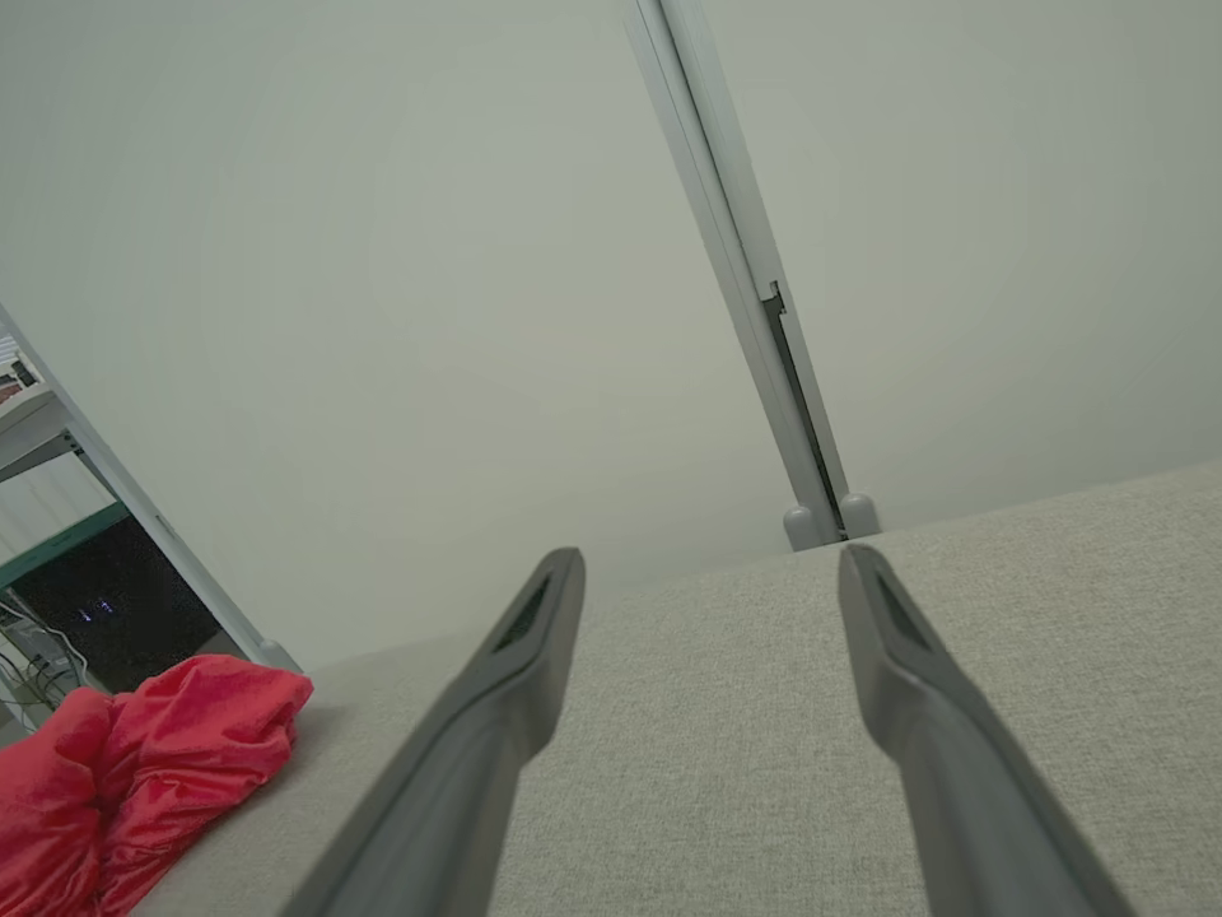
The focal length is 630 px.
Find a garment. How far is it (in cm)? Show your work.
Pixel: (102, 763)
Edges: (36, 732), (166, 870)
Apparent size = √((166 − 36)² + (870 − 732)²) = 190 px
Physical size ≈ 11.0 cm
Distance = focal length × physical size / apparent size = 630 × 11.0 / 190 = 36.5 cm
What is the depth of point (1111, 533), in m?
0.329
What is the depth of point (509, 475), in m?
0.813
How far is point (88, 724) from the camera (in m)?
0.370
